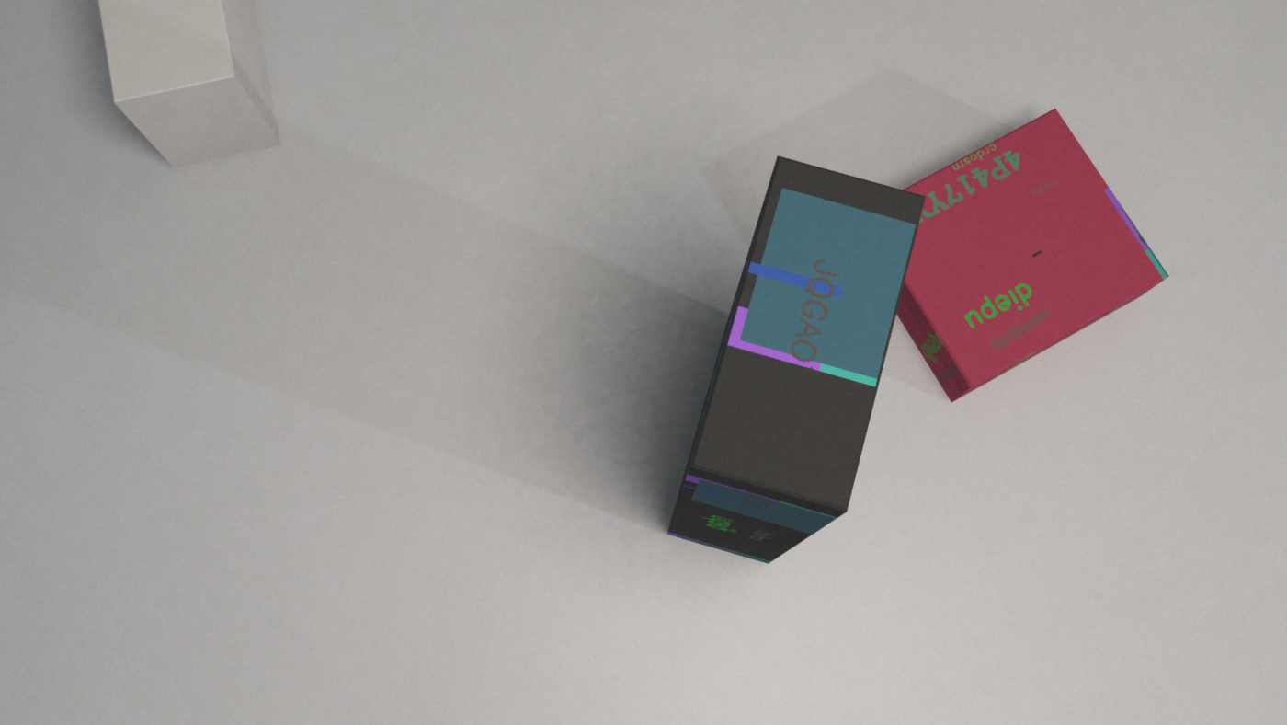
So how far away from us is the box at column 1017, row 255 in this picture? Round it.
47 centimeters.

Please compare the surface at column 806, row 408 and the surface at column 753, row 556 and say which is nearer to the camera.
The surface at column 806, row 408.

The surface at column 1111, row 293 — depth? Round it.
46 centimeters.

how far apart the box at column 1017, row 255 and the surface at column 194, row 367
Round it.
32 centimeters.

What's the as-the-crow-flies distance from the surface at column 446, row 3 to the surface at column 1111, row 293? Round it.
29 centimeters.

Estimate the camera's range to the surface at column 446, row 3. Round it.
52 centimeters.

